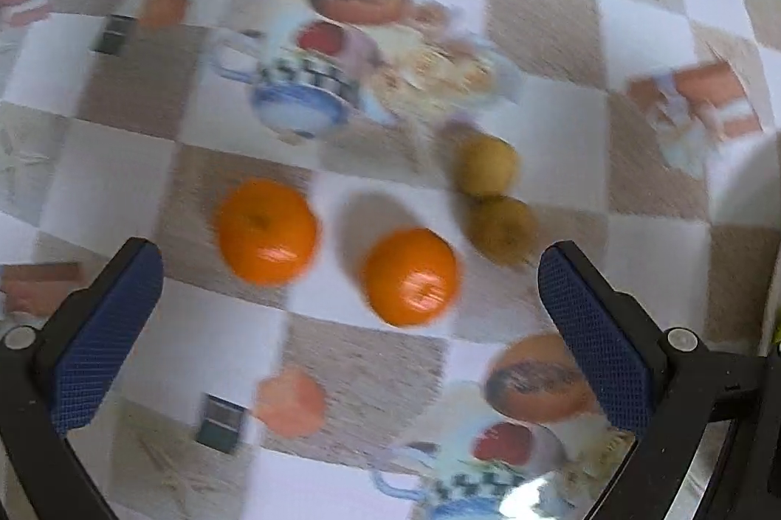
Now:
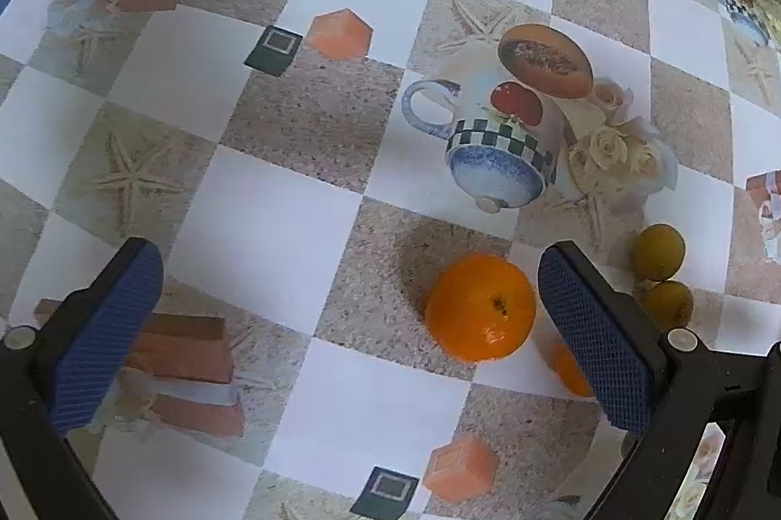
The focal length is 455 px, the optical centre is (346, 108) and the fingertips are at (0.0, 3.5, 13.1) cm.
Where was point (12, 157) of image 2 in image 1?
out of view
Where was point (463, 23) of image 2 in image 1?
out of view
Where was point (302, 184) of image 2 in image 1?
[131, 140]
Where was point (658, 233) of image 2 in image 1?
[483, 146]
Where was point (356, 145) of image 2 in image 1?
[171, 100]
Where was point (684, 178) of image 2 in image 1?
[531, 87]
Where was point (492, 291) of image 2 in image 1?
[255, 210]
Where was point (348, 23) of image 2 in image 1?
out of view
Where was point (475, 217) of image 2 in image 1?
[278, 151]
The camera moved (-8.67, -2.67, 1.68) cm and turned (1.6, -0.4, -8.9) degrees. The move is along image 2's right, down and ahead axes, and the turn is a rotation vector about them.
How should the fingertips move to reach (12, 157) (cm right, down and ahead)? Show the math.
Same point in image 1: out of view, so can't triangulate
Estimated depth ≈ 18.8 cm
Right of the camera ≈ -17.3 cm
Down from the camera ≈ 2.5 cm
Offset = (right, down, depth) - fingertips = (-17.3, 2.5, 18.8) - (0.0, 3.5, 13.1) = (-17.3, -1.0, 5.7) cm
Between the fingers? no
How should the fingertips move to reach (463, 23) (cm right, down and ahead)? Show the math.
Same point in image 1: out of view, so can't triangulate
Estimated depth ≈ 22.1 cm
Right of the camera ≈ 5.9 cm
Down from the camera ≈ -4.3 cm
Offset = (right, down, depth) - fingertips = (5.9, -4.3, 22.1) - (0.0, 3.5, 13.1) = (5.9, -7.8, 9.0) cm
Between the fingers? no
